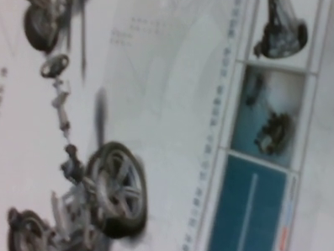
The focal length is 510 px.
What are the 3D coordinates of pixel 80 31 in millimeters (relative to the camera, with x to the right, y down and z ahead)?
(-32, -35, 194)

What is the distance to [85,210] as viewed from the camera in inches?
7.31

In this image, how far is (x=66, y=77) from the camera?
7.76 inches

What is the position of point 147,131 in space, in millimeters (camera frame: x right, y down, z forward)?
(-7, 2, 169)

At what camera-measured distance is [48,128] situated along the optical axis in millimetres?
202

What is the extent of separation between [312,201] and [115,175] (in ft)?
0.240

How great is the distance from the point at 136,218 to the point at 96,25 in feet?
0.233

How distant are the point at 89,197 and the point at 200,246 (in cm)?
5.1

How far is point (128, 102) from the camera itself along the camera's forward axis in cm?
17.5

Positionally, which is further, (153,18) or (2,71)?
(2,71)

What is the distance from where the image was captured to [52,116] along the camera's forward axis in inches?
7.91

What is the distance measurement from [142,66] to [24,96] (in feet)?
0.209

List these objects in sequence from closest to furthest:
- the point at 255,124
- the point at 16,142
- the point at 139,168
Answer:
the point at 255,124
the point at 139,168
the point at 16,142

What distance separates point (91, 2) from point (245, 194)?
0.094m

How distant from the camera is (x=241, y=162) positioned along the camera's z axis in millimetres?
144

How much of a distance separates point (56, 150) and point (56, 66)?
3.2 cm

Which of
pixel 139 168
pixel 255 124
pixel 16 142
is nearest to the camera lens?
pixel 255 124

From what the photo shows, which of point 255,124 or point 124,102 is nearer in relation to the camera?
point 255,124

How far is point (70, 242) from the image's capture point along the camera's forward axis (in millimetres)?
190

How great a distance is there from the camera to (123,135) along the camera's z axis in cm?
17.6

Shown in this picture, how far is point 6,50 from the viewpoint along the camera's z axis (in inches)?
8.70

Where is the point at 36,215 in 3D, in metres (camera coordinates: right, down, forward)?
(-0.051, 0.035, 0.204)

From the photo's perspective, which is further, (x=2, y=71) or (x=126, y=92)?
(x=2, y=71)
